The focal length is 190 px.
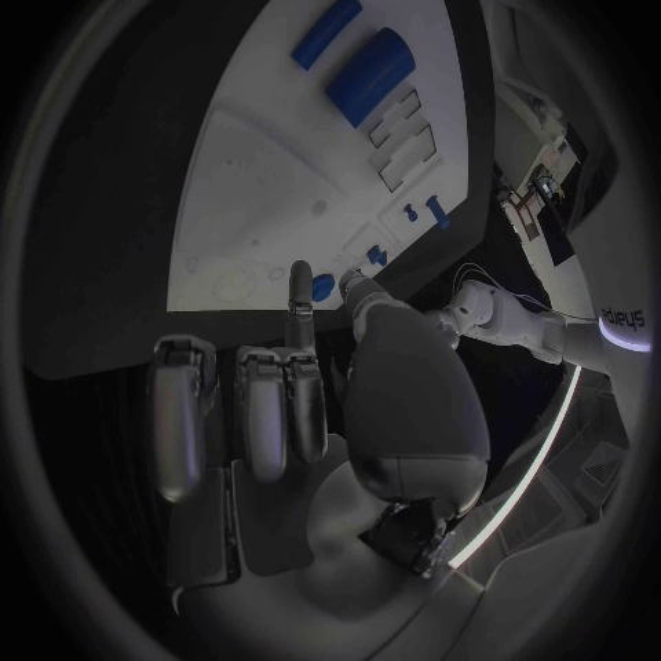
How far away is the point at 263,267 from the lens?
0.233 meters

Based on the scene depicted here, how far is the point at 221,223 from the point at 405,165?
191mm

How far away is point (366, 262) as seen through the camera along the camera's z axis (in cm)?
33.7

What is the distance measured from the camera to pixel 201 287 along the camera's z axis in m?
0.203

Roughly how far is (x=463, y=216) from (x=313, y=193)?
392 mm

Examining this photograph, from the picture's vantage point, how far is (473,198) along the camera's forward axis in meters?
0.284

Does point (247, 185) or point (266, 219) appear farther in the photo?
point (266, 219)

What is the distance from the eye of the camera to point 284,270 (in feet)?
0.841

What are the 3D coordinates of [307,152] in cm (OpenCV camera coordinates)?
(-1.6, -12.4, 13.3)

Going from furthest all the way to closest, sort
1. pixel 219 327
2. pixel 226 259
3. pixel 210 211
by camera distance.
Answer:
pixel 219 327 → pixel 226 259 → pixel 210 211

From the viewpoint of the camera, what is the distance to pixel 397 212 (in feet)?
0.790

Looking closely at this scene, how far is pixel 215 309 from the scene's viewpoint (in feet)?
0.833

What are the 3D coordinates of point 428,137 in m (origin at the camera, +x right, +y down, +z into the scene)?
(0.102, -0.154, 0.130)

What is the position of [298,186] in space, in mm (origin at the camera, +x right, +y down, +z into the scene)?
(-25, -103, 147)

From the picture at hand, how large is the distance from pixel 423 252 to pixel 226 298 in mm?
444

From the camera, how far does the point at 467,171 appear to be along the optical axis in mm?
209

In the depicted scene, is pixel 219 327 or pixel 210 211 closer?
pixel 210 211

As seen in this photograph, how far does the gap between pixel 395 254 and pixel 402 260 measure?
0.218 ft

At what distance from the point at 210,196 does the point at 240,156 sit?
3.5 centimetres

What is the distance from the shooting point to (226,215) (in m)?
0.135

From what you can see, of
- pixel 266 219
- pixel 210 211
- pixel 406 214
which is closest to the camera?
pixel 210 211

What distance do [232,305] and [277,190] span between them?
0.177m

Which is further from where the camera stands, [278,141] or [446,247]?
[446,247]
